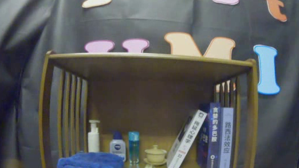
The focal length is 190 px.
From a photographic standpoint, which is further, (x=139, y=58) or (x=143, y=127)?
(x=143, y=127)

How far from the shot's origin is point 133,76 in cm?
69.1

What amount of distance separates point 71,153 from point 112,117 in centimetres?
25.4

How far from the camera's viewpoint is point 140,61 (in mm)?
489

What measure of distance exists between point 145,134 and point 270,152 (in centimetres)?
66.0

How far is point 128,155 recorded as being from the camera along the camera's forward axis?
699 mm

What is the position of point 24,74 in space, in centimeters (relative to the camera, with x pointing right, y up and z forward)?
(-63.1, 8.2, 78.7)

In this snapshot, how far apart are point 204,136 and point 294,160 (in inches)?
31.02

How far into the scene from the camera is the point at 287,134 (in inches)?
31.01

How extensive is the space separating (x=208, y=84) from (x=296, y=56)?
2.152 ft

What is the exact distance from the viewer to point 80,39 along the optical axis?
2.943 ft

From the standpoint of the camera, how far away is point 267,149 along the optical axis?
75.8 cm

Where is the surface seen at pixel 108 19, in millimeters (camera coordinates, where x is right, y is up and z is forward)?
(-220, 392, 919)

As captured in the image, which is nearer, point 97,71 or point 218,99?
point 97,71

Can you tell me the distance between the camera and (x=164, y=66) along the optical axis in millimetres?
537

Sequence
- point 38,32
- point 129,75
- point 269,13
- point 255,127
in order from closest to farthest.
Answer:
1. point 255,127
2. point 129,75
3. point 38,32
4. point 269,13

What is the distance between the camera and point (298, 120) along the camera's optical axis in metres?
0.804

